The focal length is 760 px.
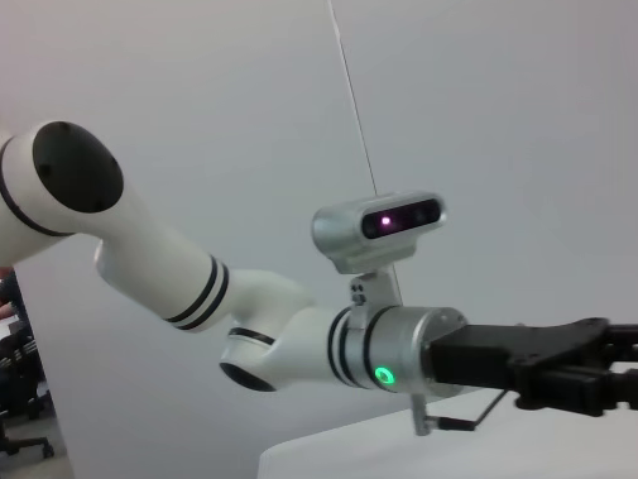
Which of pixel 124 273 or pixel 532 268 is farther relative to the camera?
pixel 532 268

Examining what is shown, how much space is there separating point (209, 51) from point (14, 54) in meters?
0.199

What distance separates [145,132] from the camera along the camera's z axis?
2.764 ft

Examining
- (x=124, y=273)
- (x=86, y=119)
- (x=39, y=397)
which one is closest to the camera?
(x=124, y=273)

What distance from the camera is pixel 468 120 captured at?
857 millimetres

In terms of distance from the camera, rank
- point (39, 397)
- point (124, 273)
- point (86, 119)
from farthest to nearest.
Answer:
1. point (39, 397)
2. point (86, 119)
3. point (124, 273)

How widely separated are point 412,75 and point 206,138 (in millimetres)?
237

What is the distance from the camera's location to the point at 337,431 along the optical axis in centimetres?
83.4

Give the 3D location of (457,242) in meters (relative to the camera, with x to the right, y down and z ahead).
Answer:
(0.159, 0.003, 0.867)

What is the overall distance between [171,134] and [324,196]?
178 millimetres

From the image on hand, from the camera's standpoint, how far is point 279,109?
847 mm

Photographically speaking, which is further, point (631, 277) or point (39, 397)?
point (39, 397)

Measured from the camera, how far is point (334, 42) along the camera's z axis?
33.27 inches

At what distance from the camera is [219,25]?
838mm

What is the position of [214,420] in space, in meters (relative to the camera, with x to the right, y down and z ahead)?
(-0.117, 0.203, 0.864)

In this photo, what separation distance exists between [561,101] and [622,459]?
0.427m

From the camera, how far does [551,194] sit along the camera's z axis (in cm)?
86.8

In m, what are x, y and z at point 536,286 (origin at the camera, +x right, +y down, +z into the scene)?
(0.252, 0.054, 0.874)

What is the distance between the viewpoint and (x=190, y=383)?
2.822ft

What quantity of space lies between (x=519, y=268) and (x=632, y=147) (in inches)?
7.44

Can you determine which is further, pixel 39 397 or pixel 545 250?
pixel 39 397

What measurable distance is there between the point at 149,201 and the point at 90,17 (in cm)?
20.0

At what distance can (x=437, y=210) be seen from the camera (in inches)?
21.28
